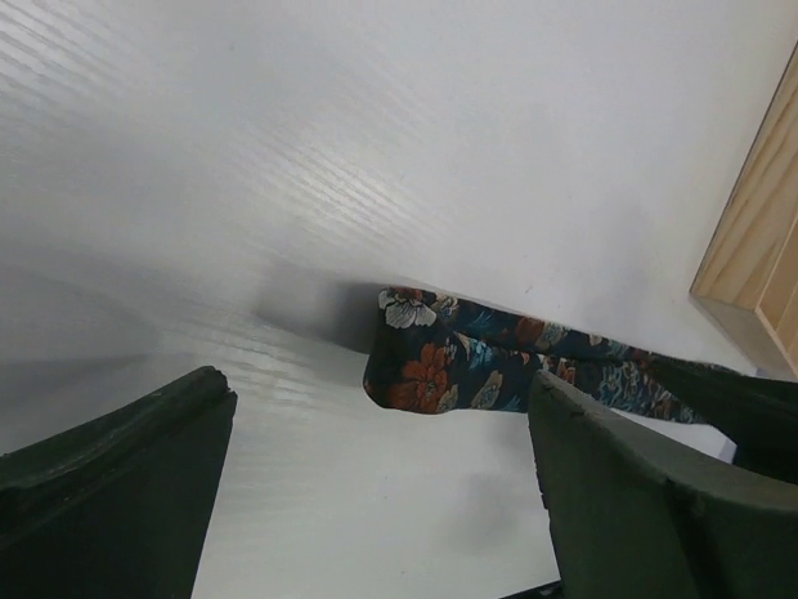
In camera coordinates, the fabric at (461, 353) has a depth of 204 millimeters.
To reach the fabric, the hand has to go right.
